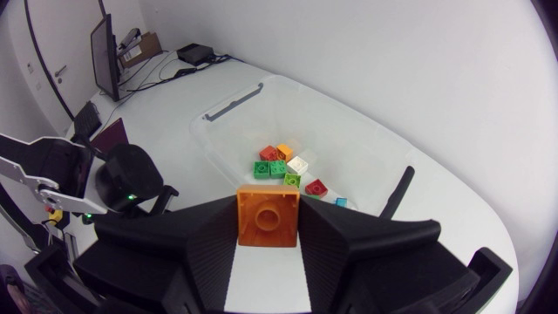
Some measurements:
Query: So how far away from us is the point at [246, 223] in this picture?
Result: approximately 9.1 cm
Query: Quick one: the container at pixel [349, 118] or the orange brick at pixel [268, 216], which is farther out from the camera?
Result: the container
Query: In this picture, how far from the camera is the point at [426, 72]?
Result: approximately 31.4 cm
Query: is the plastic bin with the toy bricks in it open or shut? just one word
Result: open
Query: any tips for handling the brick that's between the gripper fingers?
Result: keep a firm, steady grip on its sides and lower it gently before letting go.
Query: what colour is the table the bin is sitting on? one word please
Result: white
